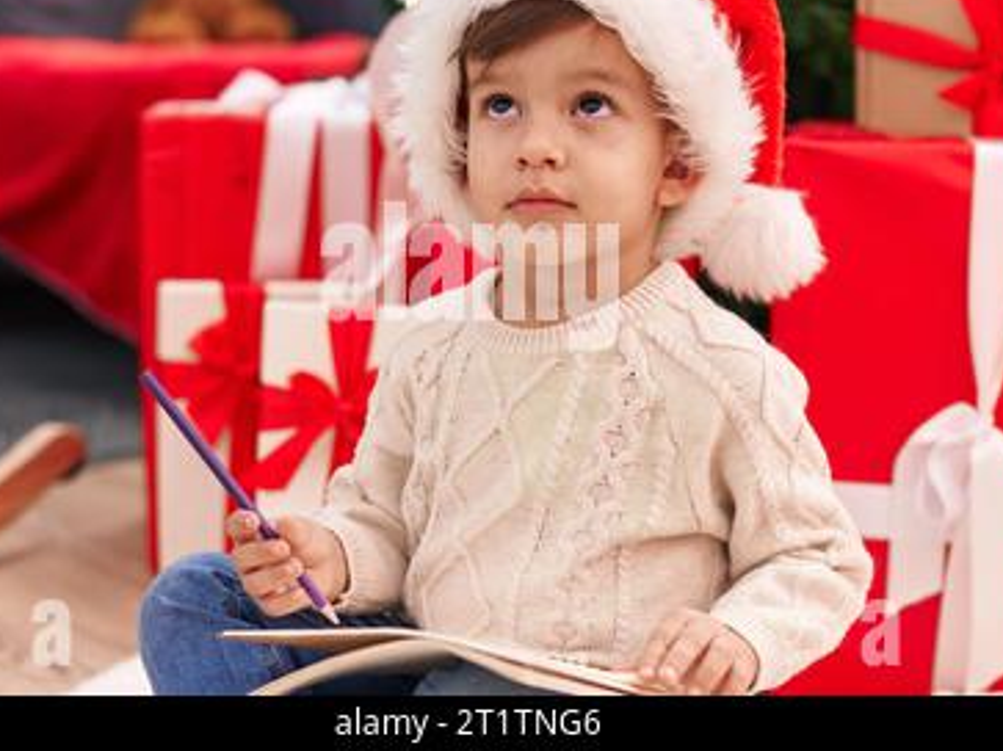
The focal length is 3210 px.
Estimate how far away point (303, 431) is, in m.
2.094
